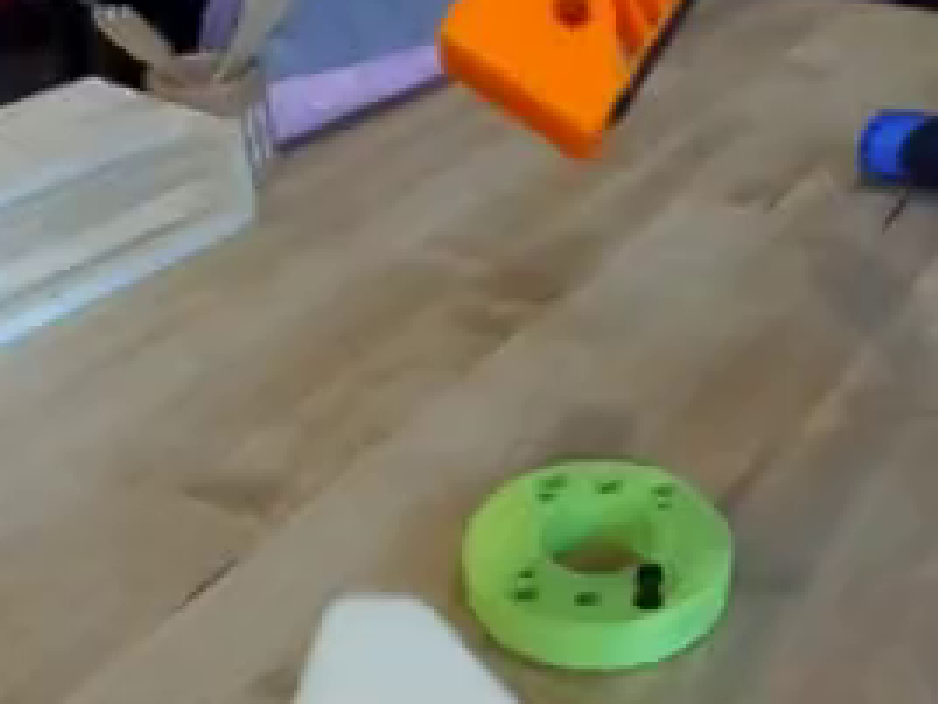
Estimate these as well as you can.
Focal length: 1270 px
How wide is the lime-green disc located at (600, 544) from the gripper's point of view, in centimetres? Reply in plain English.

The lime-green disc located at (600, 544) is roughly 8.7 centimetres across.

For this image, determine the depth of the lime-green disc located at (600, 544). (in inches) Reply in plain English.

The depth of the lime-green disc located at (600, 544) is 17.4 inches.

